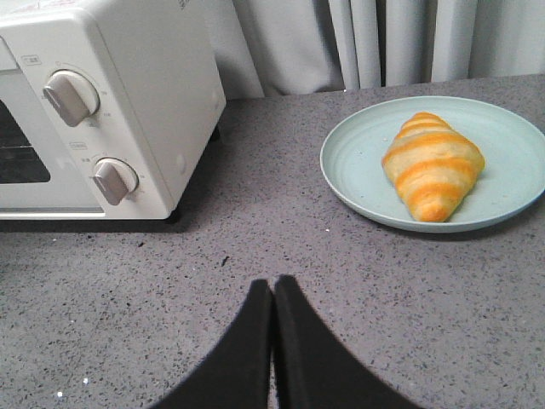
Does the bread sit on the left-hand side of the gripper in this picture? No.
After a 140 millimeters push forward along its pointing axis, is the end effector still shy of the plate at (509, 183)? Yes.
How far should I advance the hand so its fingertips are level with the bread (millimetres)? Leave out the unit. 231
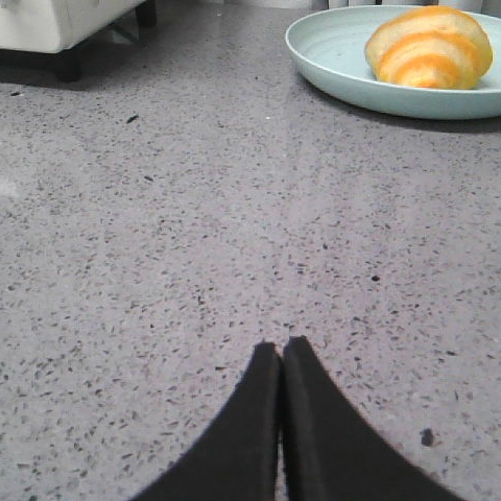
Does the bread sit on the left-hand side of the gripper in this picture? No.
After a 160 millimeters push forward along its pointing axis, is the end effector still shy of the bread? Yes.
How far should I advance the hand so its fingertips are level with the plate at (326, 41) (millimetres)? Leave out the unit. 358
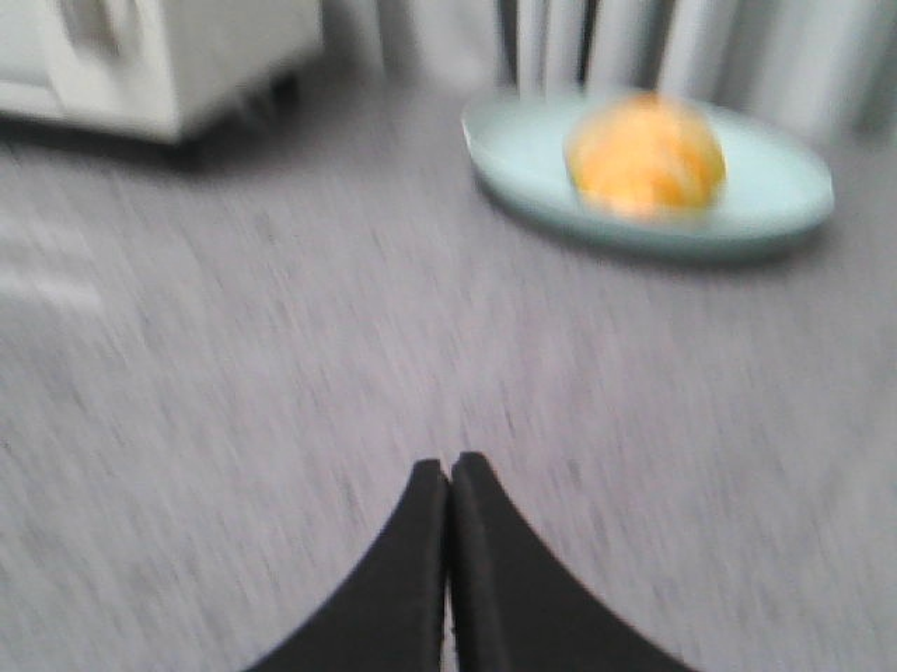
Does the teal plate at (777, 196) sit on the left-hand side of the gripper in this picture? No.
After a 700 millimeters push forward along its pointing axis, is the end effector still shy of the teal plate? No.
